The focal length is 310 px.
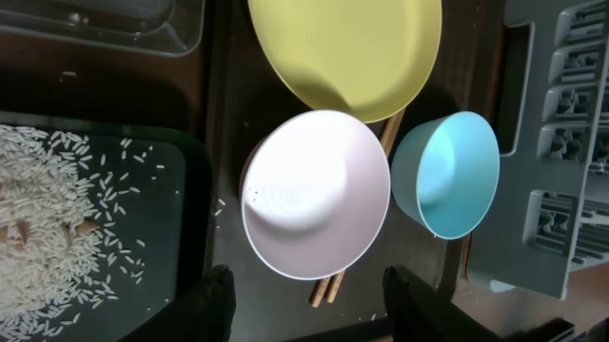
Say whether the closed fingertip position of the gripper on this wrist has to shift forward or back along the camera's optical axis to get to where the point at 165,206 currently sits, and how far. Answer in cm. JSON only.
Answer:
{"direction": "forward", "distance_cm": 11.3}

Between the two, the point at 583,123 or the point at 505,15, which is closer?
the point at 583,123

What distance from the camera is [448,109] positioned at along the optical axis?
0.333m

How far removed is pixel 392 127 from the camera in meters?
0.291

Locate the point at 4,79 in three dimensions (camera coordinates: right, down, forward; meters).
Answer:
(-0.160, -0.049, 0.162)

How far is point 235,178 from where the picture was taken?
229 mm

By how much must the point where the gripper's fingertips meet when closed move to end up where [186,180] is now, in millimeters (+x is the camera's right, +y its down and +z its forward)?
(-82, -27, 117)

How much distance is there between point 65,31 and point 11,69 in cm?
3.3

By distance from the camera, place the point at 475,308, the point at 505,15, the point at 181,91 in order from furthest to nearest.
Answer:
1. the point at 475,308
2. the point at 505,15
3. the point at 181,91

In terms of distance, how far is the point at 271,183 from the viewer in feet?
0.787

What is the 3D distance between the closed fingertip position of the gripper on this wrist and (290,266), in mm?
127

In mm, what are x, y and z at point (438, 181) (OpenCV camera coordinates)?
(142, 11, 333)

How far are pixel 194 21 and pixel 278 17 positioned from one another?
59mm

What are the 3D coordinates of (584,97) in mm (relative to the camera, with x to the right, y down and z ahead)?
(270, -72, 297)

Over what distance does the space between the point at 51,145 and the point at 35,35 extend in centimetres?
6.0

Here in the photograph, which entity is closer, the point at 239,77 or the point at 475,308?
the point at 239,77

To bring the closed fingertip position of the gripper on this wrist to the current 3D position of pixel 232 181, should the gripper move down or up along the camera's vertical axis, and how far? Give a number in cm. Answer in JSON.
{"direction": "up", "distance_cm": 2.6}

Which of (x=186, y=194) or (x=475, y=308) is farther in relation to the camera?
(x=475, y=308)

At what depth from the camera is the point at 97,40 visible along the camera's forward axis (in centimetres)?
17.8

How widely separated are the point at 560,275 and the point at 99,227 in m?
0.410

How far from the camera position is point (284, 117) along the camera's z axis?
24.1 cm

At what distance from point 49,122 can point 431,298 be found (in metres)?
0.204

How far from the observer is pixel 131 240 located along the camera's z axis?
20.1 centimetres

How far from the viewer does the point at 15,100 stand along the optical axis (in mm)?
165

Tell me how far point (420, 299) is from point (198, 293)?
5.1cm

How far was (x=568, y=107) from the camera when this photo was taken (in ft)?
1.015

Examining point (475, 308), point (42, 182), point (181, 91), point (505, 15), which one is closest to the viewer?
point (42, 182)
